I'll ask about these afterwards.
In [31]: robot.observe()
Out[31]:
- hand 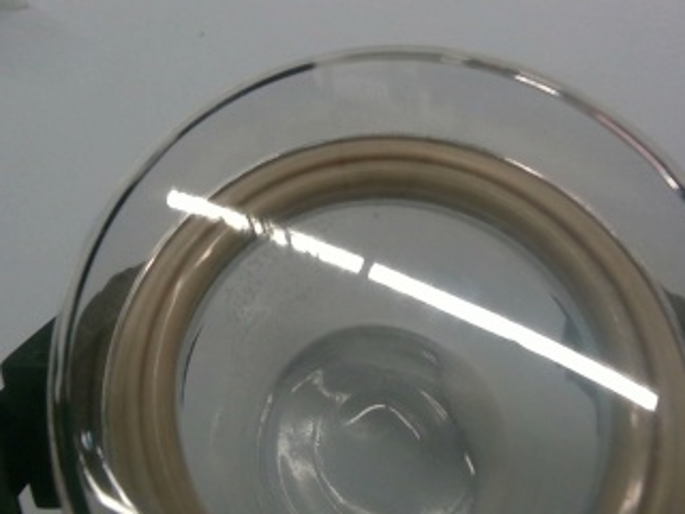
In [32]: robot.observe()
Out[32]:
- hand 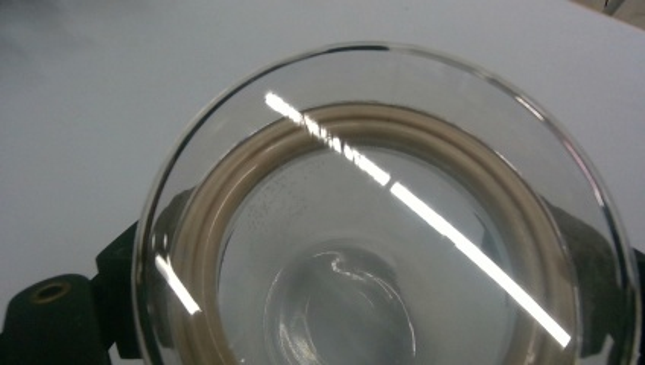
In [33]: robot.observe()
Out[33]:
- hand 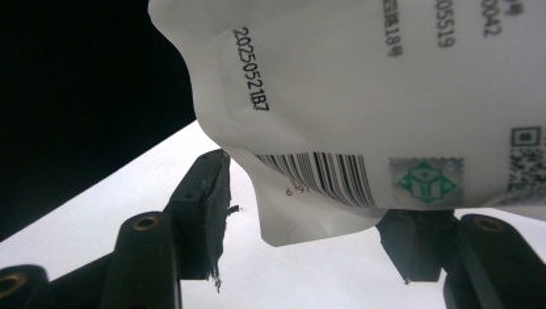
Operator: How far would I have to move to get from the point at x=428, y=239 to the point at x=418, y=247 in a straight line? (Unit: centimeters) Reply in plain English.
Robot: I'd say 0.4 centimeters.
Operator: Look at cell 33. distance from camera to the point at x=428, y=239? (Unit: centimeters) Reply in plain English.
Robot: 7.3 centimeters or so.
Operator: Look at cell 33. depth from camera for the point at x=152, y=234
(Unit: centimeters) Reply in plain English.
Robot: Around 6.4 centimeters.
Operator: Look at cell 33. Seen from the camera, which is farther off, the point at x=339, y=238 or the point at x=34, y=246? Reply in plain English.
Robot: the point at x=34, y=246
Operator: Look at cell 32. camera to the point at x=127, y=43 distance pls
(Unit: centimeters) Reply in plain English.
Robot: That's 26.0 centimeters.
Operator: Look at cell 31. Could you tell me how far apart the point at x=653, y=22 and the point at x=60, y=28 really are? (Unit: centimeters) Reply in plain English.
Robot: About 32.0 centimeters apart.
